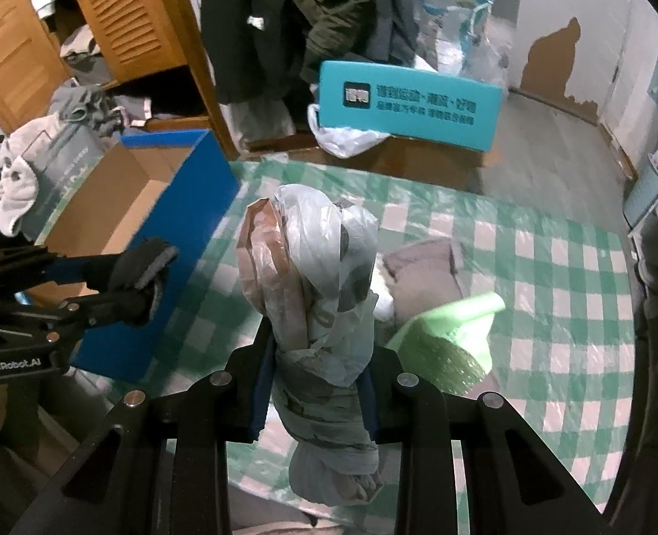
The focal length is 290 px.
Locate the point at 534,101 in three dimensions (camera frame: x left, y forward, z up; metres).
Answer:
(-1.140, 1.071, 0.871)

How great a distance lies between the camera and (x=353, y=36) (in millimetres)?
392

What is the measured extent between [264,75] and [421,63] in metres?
0.349

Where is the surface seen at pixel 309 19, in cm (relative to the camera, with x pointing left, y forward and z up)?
(3.3, 43.5, 51.5)

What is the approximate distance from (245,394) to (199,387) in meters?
0.014

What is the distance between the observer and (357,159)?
1.935ft

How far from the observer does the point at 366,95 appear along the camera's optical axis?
0.454 m

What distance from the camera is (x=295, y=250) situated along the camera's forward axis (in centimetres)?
8.4

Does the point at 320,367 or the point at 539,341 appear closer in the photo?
the point at 320,367

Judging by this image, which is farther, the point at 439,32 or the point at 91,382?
the point at 439,32

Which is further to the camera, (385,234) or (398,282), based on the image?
(385,234)

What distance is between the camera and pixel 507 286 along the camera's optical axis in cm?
29.6

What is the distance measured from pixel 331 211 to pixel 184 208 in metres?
0.271

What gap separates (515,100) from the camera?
107.4 cm

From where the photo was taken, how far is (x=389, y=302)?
27.2 centimetres

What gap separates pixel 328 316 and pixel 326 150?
0.520 metres

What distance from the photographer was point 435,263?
26.6 cm

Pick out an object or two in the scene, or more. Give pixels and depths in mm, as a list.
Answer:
- light green cloth [457, 320]: 232 mm
- blue box [158, 213]: 253 mm
